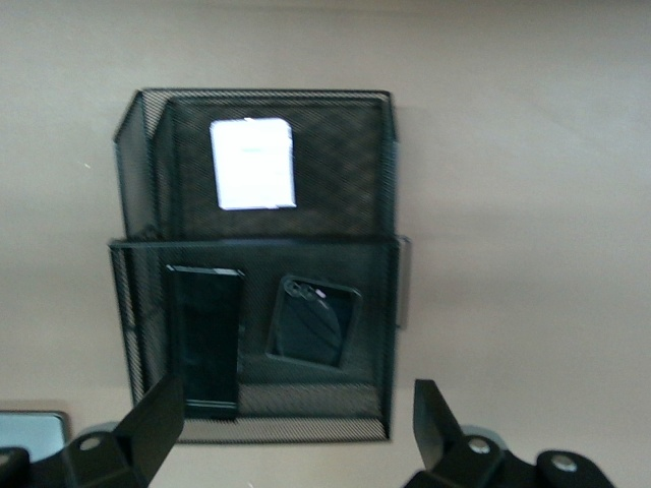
**Question:** does the tool need to go right to center on the long slim black phone at 206,294
**Answer:** No.

**Question:** The long slim black phone at 206,294 — how far ahead of the fingertips along the approach axis, in centimeters? No need to be exact.
**Answer:** Close to 31 centimetres.

